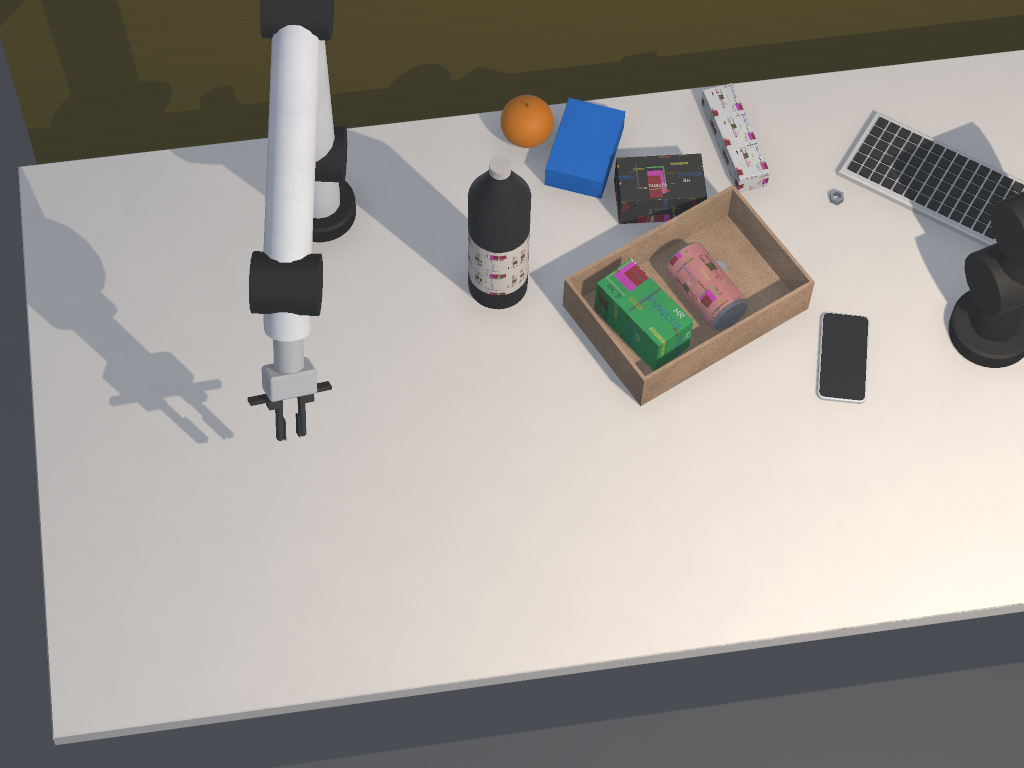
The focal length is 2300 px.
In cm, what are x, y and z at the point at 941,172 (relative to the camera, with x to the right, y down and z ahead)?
(64.9, -32.0, 347.1)

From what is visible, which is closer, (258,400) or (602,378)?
(258,400)

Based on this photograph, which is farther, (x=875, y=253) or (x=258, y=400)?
(x=875, y=253)

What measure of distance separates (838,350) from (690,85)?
774 millimetres

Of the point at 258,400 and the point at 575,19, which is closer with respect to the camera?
the point at 258,400

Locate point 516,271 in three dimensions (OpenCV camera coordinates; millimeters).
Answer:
(6, -161, 3286)

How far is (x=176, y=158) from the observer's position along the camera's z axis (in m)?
3.48

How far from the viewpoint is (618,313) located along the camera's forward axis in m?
3.29

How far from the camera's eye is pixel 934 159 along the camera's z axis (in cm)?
348.2

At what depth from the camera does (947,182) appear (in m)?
3.47

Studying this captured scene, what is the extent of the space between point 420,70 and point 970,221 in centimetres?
94.3

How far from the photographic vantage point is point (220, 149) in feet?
11.46

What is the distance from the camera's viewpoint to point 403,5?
361.9cm

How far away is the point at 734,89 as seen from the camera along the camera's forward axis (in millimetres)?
3512

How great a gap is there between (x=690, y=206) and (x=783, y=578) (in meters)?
0.59

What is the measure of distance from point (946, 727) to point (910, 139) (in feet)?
3.62

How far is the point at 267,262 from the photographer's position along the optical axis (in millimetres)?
2966
